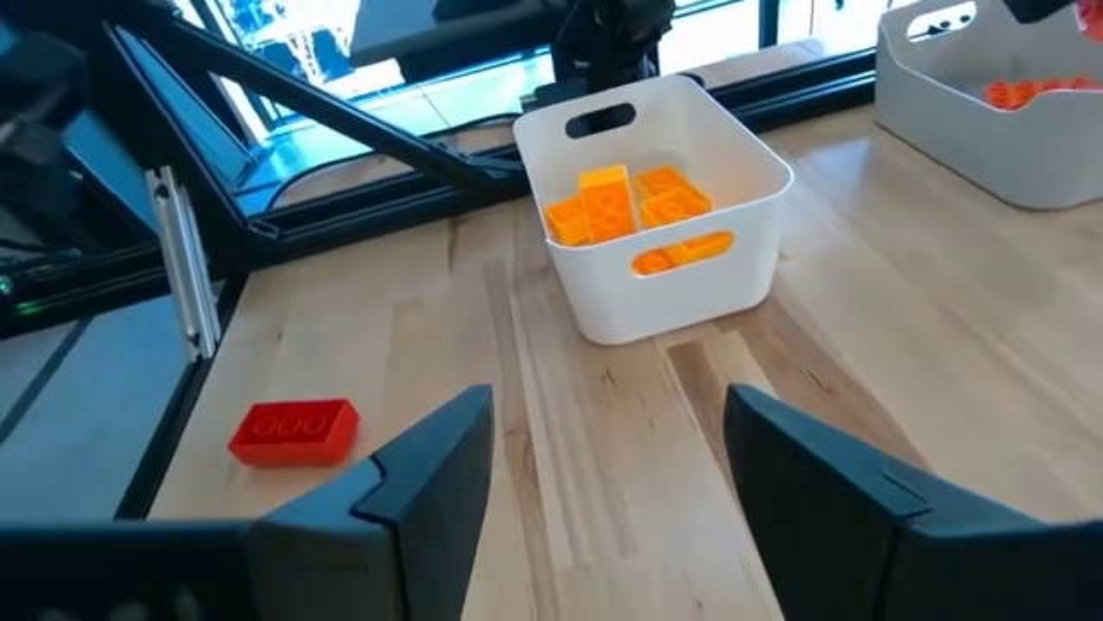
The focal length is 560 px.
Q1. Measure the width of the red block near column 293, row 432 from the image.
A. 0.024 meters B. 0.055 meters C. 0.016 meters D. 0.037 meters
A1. D

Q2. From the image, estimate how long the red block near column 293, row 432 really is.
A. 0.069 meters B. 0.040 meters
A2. A

